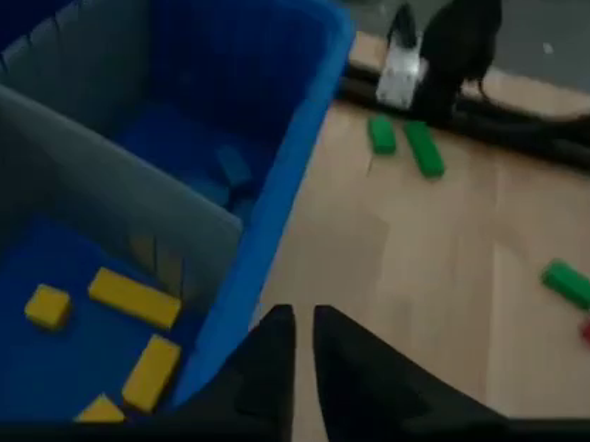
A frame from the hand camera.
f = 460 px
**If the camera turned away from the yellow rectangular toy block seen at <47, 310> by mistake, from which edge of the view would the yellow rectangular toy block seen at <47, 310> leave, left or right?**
left

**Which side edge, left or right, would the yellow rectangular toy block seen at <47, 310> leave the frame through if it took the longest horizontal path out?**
right

